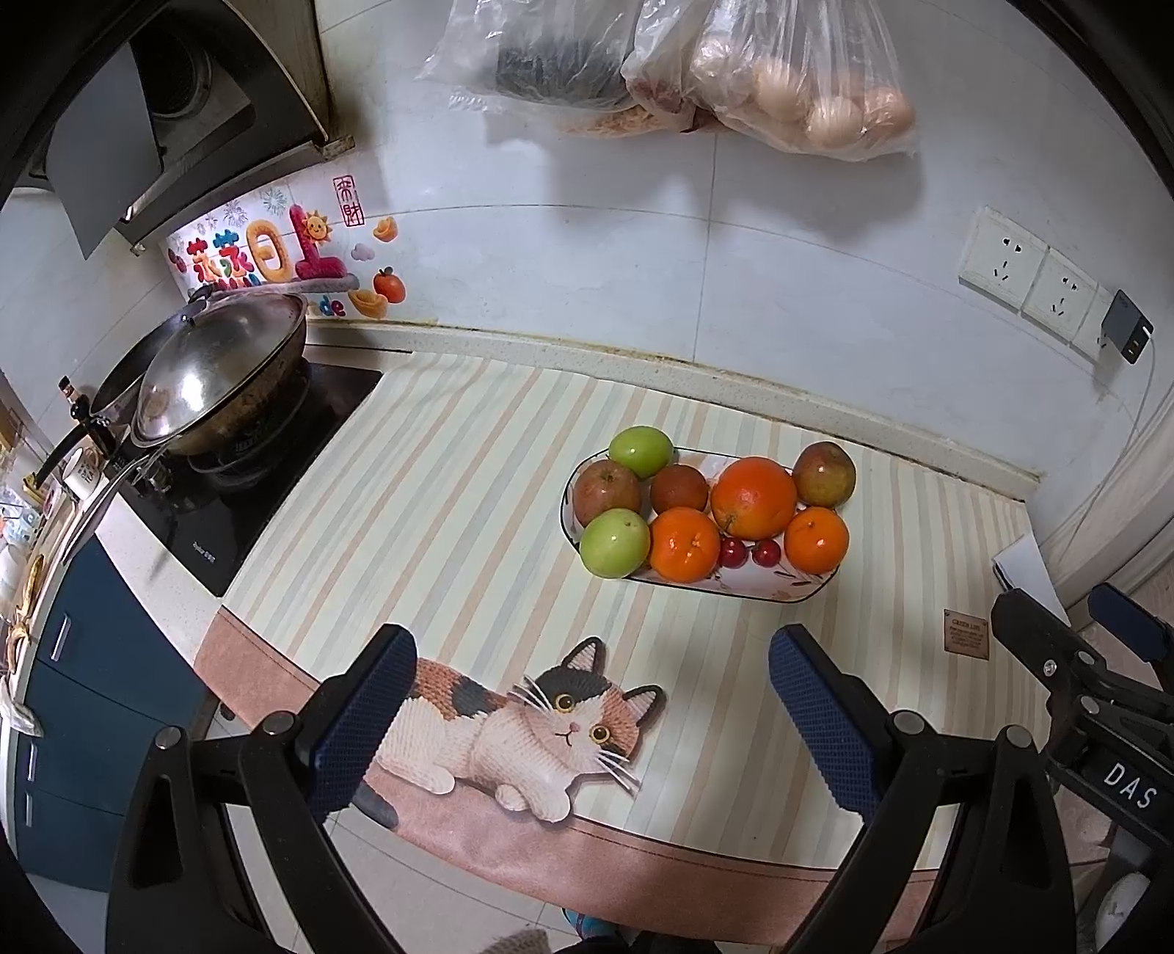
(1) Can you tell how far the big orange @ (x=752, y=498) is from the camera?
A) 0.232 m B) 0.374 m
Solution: B
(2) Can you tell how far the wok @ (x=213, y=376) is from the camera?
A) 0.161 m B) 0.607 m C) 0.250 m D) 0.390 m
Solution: D
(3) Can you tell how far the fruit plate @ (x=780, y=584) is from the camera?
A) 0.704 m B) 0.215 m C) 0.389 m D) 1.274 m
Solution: C
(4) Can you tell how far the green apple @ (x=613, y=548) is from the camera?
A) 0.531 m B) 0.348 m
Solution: B
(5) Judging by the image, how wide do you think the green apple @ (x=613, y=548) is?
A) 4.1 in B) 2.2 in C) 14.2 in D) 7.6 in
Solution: B
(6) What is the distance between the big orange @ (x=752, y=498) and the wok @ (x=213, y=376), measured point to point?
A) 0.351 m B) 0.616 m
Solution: B
